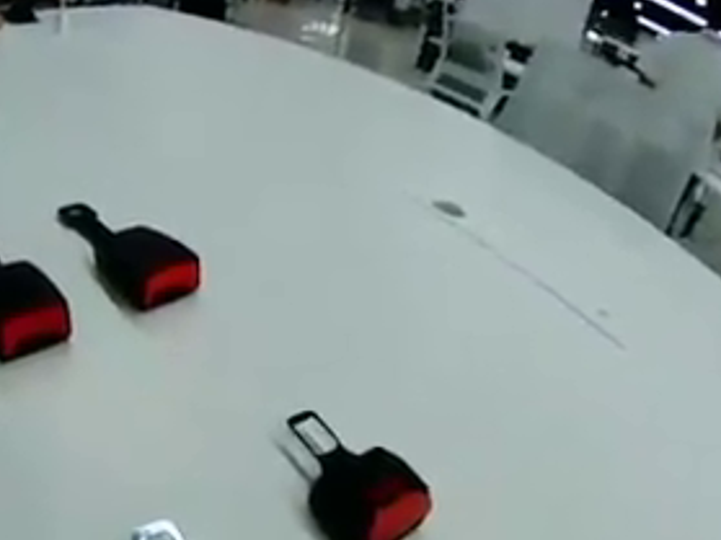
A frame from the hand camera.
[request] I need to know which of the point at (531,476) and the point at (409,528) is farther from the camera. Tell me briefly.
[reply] The point at (531,476).
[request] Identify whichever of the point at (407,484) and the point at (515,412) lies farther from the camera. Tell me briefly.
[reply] the point at (515,412)
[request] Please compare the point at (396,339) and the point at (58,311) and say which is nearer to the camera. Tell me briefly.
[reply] The point at (58,311), by the look of it.
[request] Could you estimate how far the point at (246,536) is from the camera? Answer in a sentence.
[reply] It's 9.1 in away.
